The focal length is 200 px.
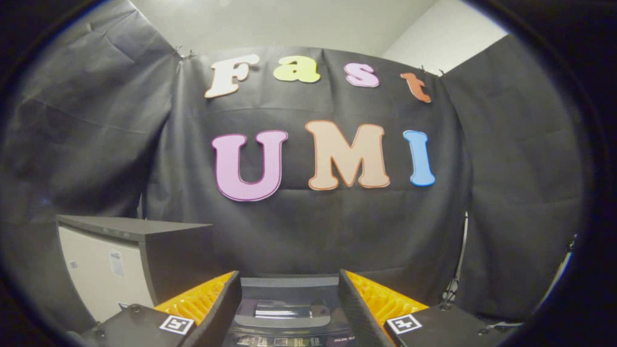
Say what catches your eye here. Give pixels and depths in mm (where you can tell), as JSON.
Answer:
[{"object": "washing machine", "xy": [285, 334]}, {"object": "grey cabinet", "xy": [132, 261], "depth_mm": 181}]

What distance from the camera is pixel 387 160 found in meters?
0.787

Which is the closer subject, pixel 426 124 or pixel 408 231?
pixel 408 231

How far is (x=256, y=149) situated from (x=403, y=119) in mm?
686

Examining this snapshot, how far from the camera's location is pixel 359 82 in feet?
2.897

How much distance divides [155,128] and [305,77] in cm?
72.9

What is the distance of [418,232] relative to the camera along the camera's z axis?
73.5cm

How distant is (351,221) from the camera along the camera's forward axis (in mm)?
719

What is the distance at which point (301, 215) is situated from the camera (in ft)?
2.315

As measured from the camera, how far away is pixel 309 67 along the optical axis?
87.4 cm

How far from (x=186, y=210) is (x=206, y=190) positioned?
5.15 inches

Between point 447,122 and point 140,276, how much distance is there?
137.5cm

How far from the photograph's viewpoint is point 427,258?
718 millimetres

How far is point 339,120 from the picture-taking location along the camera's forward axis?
79.9cm

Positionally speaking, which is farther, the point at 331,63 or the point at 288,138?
the point at 331,63

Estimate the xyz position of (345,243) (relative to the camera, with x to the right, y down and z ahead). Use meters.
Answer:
(0.142, 0.299, 0.699)

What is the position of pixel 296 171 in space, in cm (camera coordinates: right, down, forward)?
(-4.2, -0.8, 73.3)

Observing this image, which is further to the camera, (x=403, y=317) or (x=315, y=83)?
(x=315, y=83)
